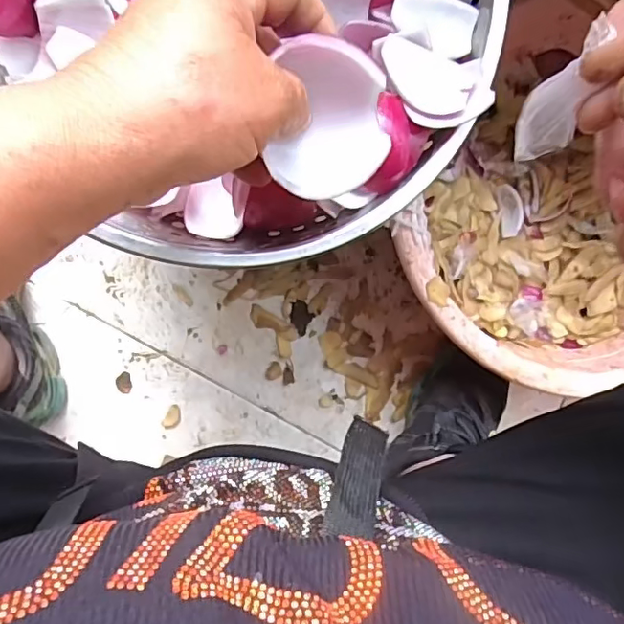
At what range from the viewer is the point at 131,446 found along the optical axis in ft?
2.019

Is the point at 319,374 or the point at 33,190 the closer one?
the point at 33,190

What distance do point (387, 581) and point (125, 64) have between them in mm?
184

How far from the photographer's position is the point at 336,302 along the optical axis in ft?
2.130

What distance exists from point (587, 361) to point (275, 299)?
1.108 ft

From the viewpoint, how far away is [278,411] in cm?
64.3

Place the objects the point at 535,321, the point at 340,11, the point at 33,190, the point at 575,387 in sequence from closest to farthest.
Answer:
the point at 33,190, the point at 340,11, the point at 575,387, the point at 535,321

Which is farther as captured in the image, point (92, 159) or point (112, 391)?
point (112, 391)

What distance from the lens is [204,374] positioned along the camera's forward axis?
24.80 inches

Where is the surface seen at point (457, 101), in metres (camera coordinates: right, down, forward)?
(0.086, -0.124, 0.325)

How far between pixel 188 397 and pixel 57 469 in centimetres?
30.6

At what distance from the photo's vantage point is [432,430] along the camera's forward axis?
1.926ft

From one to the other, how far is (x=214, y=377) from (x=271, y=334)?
81 mm

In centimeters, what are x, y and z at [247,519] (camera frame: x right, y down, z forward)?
(-2.1, 6.7, 17.9)

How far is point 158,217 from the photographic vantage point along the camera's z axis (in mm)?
343

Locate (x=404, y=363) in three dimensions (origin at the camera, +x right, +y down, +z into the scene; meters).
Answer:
(0.111, 0.062, 0.664)

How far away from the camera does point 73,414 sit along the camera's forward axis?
610 millimetres

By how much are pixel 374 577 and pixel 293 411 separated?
0.477 m

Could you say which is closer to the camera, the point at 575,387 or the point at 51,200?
the point at 51,200

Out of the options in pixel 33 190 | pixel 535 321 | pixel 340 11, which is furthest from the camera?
pixel 535 321

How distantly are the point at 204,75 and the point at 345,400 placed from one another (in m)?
0.512

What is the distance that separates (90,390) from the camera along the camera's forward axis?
611 millimetres

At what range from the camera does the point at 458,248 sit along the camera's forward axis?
0.538 metres
